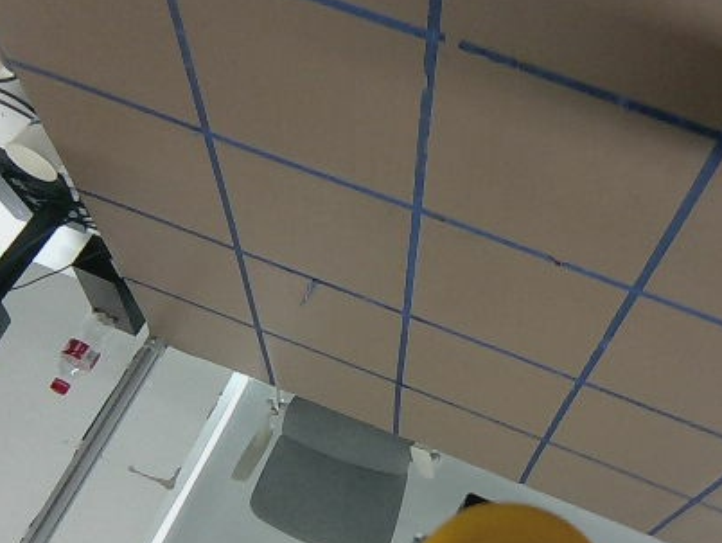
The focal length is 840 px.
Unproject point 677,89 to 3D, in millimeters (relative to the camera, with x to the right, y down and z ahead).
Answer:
(231, -134, 597)

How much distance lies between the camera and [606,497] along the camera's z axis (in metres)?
1.345

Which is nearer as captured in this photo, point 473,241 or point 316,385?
point 473,241

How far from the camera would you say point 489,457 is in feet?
4.620

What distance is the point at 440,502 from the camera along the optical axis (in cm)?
239.8

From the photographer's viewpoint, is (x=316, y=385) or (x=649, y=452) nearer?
(x=649, y=452)

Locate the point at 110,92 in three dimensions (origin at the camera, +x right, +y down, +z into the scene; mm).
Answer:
(-264, -189, 928)

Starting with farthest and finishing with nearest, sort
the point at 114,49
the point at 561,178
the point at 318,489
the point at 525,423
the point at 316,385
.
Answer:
the point at 318,489 → the point at 316,385 → the point at 525,423 → the point at 114,49 → the point at 561,178

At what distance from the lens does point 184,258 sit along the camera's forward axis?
1215 millimetres

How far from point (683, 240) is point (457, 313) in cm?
34.7

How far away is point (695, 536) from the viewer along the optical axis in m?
1.333

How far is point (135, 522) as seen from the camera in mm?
2591

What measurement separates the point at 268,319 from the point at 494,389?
360 millimetres

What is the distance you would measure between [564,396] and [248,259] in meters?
0.460

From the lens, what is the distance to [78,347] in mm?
1611

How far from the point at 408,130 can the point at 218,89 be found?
20.1cm

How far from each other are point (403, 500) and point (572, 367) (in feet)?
4.917

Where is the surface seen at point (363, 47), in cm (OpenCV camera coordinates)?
(0.3, -18.5, 70.3)

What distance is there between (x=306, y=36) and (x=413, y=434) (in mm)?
887

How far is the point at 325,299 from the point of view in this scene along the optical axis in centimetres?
113.9

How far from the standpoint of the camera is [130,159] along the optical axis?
3.398ft

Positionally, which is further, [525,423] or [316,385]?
[316,385]

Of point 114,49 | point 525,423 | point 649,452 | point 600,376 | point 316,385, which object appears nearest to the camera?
point 114,49
